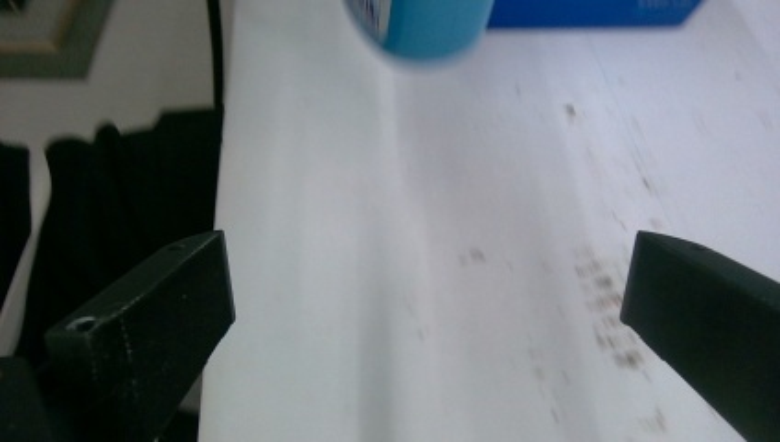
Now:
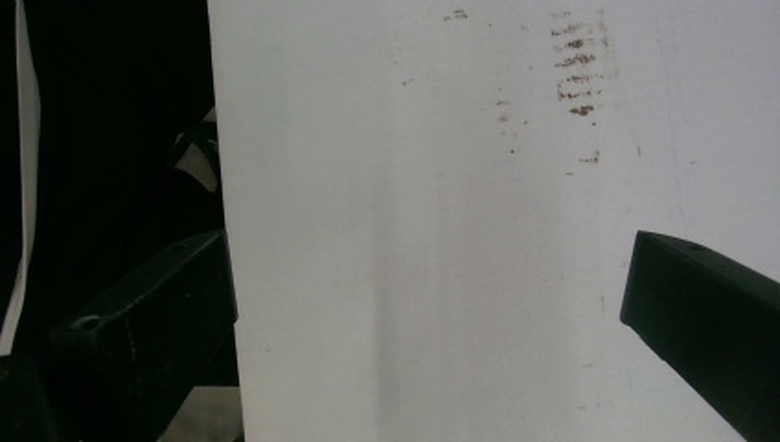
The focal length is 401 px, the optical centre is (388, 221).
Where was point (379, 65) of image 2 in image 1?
[393, 315]
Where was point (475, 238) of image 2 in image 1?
out of view
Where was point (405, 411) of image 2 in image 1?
out of view
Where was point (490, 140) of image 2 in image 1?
[527, 405]
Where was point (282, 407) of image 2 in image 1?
out of view
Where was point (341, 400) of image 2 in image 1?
out of view
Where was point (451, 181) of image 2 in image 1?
out of view
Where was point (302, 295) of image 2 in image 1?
out of view
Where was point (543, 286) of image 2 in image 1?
out of view
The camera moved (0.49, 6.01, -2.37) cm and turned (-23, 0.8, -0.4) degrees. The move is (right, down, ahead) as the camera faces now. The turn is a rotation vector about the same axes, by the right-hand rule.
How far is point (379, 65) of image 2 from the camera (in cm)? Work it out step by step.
Same point in image 1: (393, 315)
Lens distortion: small
With the camera's turn undone = (393, 315) rotated by (23, -0.8, 0.4) degrees = (387, 152)
Parallax in y = 152 - 65 = 87 px
Pixels from centre = 152 - 221 = -69 px
Depth = (focal length × move down - pixels from centre × move ahead) / parallax = (401 × 6.01 - (-69) × (-2.37)) / 87 = (2410.01 - 163.53) / 87 = 2246.48 / 87 = 25.8 cm
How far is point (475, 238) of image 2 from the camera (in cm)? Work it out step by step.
Same point in image 1: out of view, so can't triangulate
Estimated depth ≈ 25.7 cm
